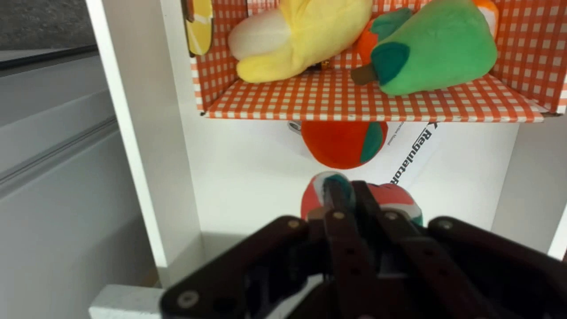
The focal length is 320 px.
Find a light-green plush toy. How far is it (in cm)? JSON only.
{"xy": [437, 53], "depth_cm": 21.8}
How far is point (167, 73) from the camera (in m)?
0.36
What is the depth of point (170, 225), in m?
0.38
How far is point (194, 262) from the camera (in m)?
0.45
